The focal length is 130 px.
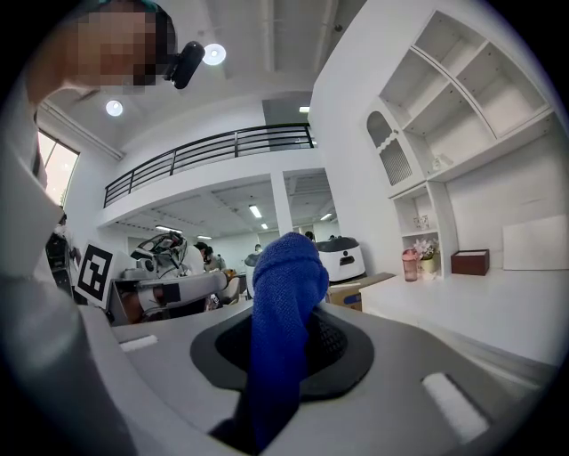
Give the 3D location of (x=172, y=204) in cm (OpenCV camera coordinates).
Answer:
(-279.7, -66.7, 275.3)

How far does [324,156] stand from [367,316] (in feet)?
8.293

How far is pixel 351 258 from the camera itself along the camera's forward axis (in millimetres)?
1261

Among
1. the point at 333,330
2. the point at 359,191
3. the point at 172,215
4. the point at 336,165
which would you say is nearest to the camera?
the point at 333,330

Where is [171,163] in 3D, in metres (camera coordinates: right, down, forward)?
(-2.497, -1.494, 2.266)

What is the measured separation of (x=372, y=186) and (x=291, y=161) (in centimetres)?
149.8

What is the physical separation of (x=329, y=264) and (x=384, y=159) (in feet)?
3.270

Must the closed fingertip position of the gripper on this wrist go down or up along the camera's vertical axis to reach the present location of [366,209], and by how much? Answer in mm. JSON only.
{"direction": "up", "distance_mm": 289}

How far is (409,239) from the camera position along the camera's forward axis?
0.658m

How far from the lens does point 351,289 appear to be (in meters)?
0.910

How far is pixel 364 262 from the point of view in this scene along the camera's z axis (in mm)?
1492

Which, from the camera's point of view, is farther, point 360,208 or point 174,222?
point 174,222

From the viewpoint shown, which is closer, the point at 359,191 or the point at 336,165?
the point at 359,191

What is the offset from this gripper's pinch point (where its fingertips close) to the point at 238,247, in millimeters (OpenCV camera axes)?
(-1939, 628, 5442)

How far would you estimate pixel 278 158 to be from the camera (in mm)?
2192

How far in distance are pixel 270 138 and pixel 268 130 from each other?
0.258 metres

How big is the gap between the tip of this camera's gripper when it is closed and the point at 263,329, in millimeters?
35

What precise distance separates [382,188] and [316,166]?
4.699 ft

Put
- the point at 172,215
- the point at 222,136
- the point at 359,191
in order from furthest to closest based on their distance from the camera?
the point at 172,215 > the point at 222,136 > the point at 359,191

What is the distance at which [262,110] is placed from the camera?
260.9cm

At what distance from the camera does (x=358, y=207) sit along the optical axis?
1489mm

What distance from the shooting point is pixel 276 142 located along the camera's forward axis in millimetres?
2497

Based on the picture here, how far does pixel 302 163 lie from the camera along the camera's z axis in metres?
2.210

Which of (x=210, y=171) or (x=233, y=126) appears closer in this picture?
(x=210, y=171)

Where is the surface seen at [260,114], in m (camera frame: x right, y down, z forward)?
(-0.579, -2.772, 2.588)

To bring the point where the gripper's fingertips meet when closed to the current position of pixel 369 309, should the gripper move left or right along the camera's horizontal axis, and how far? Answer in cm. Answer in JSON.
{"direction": "right", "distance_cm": 45.4}

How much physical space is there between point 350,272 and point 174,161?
3.785 metres
